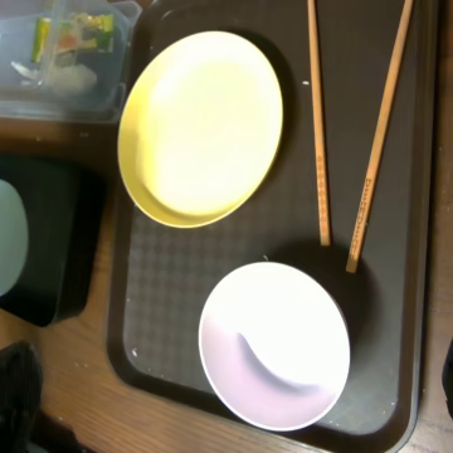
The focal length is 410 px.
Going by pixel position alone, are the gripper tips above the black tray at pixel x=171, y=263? No
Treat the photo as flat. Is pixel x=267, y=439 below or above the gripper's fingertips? Below
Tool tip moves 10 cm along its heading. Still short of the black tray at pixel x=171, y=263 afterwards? Yes
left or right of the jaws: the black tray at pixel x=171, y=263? left
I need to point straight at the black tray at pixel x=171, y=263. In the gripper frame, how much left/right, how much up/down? Left 6.3 cm / down 13.1 cm
